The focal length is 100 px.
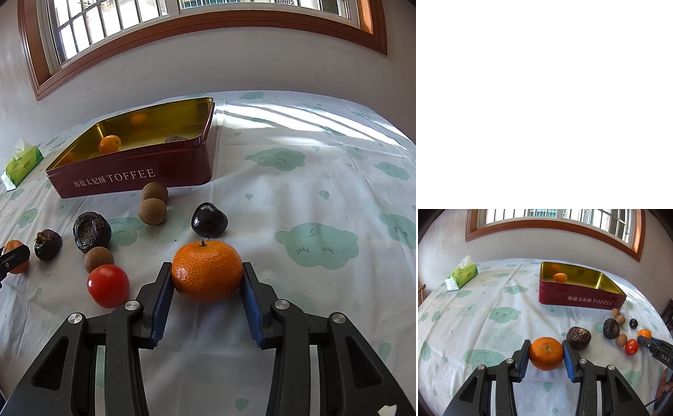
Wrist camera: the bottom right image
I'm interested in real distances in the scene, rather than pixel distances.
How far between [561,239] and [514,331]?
663 millimetres

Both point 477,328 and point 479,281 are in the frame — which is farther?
point 479,281

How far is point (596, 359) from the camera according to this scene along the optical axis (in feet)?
0.412

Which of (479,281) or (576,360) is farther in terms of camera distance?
(479,281)

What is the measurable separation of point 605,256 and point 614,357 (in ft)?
2.453

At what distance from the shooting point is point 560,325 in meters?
0.169

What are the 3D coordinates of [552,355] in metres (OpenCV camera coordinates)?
(0.007, 0.039, 0.096)

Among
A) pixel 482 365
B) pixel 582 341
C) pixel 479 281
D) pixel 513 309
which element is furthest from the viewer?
pixel 479 281

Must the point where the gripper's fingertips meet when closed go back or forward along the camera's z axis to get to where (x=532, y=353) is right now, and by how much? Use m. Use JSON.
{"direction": "back", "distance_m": 0.030}

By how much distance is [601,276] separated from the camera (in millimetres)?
312

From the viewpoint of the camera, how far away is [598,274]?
31.9 centimetres

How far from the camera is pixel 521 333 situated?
15.0 centimetres

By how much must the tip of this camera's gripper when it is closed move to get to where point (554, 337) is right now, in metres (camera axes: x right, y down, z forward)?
(0.013, -0.003, 0.019)

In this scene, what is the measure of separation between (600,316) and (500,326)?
0.681ft

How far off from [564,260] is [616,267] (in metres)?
0.461

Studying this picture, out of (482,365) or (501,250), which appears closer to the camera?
(482,365)

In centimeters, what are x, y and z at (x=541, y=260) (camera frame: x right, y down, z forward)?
(-2.7, -31.8, 48.2)

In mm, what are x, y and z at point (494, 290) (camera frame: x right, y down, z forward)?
(-142, -73, 234)

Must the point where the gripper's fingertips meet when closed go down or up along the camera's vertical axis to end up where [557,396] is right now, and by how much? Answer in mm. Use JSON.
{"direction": "down", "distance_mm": 60}

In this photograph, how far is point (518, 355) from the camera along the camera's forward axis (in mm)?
88

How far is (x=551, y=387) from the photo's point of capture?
0.096 meters

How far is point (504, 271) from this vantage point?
0.340 metres

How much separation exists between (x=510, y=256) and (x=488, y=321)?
0.643 meters

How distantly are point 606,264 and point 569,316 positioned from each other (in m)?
0.714

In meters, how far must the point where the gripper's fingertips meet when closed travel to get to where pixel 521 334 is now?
0.043

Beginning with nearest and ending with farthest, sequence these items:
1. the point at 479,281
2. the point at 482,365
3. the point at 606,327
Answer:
the point at 482,365 → the point at 606,327 → the point at 479,281

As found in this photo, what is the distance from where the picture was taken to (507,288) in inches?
9.64
